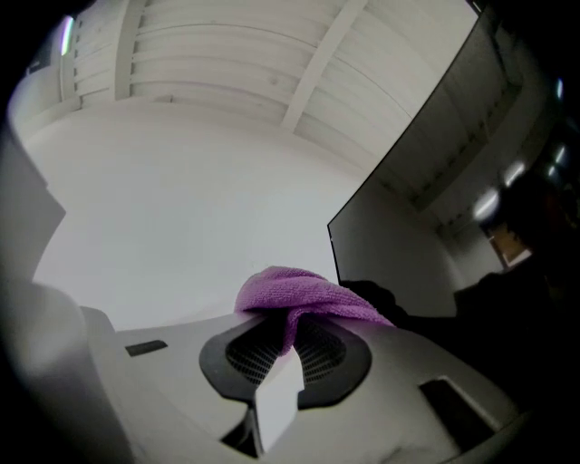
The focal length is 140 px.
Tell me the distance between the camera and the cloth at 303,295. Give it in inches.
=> 3.5 in
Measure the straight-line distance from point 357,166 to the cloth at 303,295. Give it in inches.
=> 58.3 in
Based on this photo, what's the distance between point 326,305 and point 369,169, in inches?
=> 60.8 in
